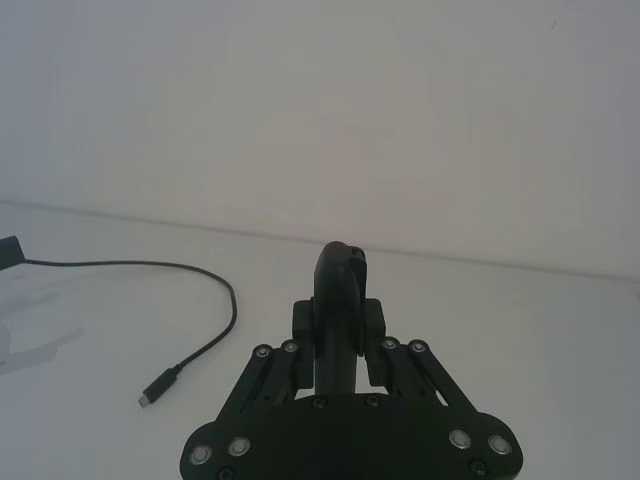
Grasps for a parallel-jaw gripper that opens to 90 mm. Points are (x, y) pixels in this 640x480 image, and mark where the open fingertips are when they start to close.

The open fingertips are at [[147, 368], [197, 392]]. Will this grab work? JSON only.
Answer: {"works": true}

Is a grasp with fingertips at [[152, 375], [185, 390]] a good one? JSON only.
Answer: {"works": true}

